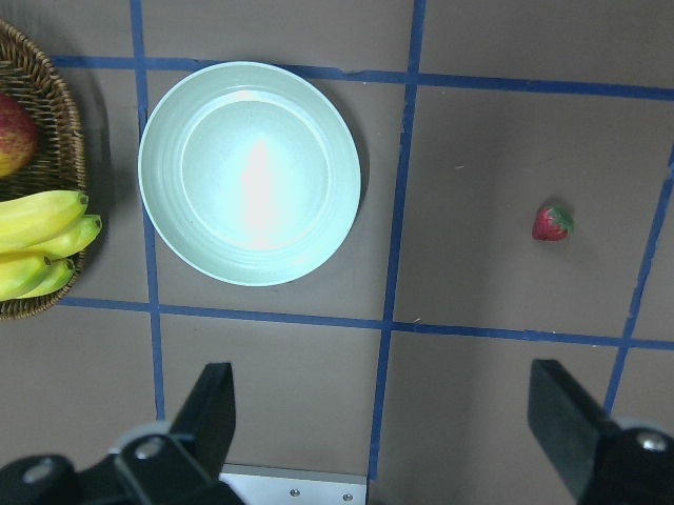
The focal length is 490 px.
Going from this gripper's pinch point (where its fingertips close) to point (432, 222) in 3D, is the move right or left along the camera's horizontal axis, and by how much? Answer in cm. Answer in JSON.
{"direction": "right", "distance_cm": 6.9}

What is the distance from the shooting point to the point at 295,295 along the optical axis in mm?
487

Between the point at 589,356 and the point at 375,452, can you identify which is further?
the point at 375,452

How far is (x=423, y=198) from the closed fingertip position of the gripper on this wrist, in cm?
31.1

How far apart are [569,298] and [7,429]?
627 mm

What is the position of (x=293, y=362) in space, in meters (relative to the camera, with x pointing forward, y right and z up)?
(0.512, -0.054, -0.116)

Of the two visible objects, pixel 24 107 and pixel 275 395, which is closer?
pixel 24 107

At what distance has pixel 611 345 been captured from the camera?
0.492 metres

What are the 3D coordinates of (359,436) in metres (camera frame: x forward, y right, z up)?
(0.538, 0.015, -0.202)

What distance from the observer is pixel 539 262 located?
46.7 centimetres

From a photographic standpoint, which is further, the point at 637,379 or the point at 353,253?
the point at 637,379

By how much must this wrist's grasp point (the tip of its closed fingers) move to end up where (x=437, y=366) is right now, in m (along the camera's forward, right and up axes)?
(0.347, 0.083, -0.080)

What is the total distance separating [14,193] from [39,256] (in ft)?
0.323

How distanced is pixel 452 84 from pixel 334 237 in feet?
0.545

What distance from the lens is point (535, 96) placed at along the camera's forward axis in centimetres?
42.0

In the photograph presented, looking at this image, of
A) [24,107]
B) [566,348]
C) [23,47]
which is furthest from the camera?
[566,348]

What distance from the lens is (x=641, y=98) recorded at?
0.418 m

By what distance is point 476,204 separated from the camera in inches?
17.76

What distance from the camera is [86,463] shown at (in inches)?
22.31

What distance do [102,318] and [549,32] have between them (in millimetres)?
496

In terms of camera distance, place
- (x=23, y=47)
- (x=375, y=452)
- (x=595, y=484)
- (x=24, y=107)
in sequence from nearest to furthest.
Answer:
1. (x=595, y=484)
2. (x=23, y=47)
3. (x=24, y=107)
4. (x=375, y=452)

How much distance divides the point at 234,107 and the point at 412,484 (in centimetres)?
44.4

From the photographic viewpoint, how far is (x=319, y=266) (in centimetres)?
47.6

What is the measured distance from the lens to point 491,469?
0.545 m

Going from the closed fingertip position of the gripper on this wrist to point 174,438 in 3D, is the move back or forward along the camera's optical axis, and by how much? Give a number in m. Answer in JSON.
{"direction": "back", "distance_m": 0.051}

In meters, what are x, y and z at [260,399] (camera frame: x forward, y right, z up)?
(0.528, -0.091, -0.159)

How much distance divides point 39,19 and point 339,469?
530mm
